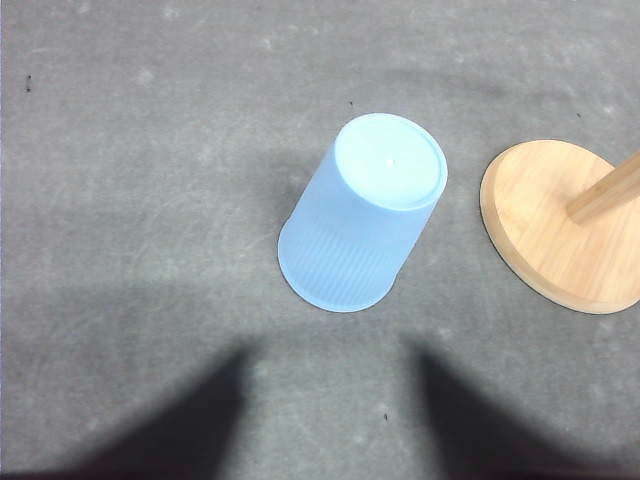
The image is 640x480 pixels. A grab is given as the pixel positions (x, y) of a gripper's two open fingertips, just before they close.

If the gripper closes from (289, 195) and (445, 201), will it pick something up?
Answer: Yes

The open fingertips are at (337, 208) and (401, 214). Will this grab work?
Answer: No

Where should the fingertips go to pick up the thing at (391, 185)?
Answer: [[297, 168], [435, 242]]

